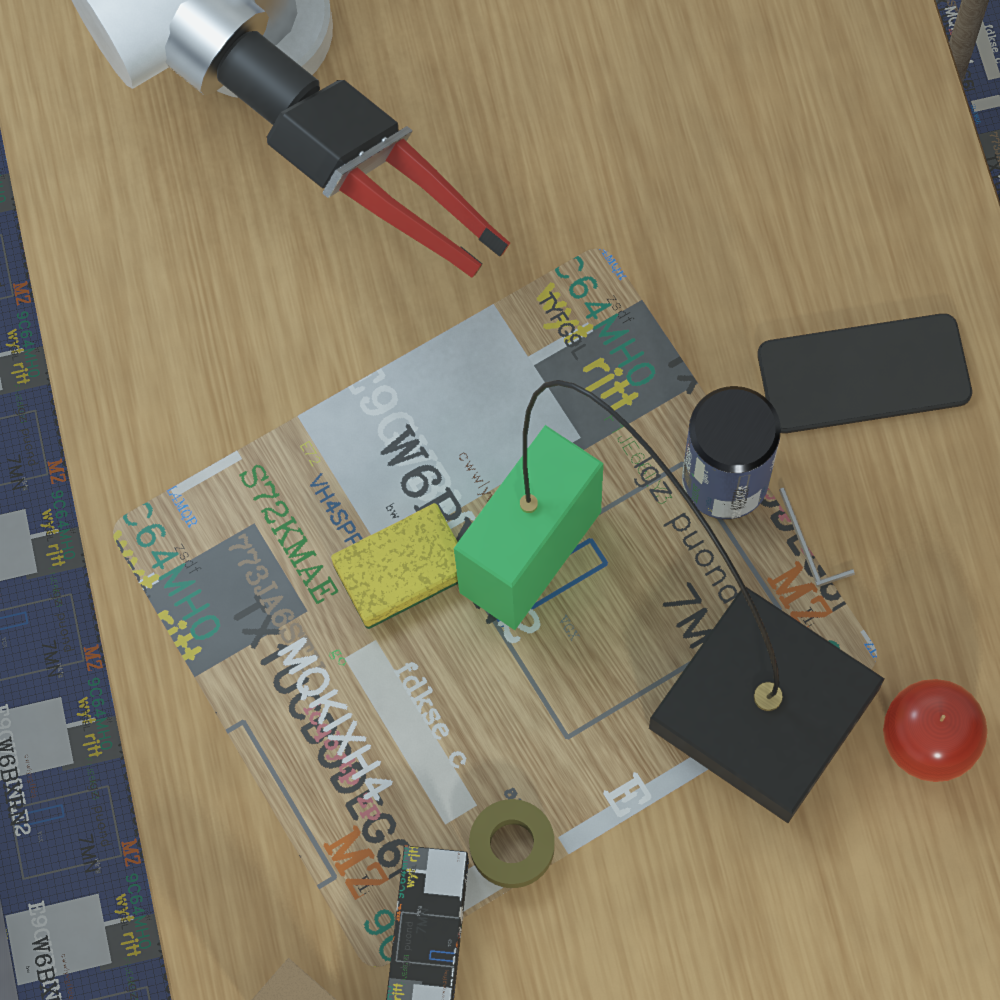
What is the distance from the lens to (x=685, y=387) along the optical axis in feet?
6.76

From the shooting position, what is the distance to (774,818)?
1959mm

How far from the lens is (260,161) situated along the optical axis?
212.6 centimetres

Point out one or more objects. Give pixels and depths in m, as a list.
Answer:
- phone [865, 372]: 2.053 m
- hex key [806, 549]: 2.015 m

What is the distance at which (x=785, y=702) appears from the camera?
194.3 centimetres

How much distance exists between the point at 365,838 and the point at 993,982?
465 mm

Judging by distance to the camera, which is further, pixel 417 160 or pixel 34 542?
pixel 34 542

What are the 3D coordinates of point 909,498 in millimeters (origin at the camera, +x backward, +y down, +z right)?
(-2030, -1, 311)

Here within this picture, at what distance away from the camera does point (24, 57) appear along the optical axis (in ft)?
7.08

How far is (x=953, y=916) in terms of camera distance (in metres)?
1.93

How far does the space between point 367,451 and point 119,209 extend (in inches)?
11.22

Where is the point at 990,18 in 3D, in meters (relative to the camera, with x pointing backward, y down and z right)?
(-3.165, -0.570, 0.580)

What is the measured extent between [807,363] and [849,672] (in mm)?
255

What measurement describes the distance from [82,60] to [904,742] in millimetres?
854

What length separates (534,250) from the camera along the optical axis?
2.10 metres

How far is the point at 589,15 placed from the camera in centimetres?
215.9

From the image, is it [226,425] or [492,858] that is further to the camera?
[226,425]
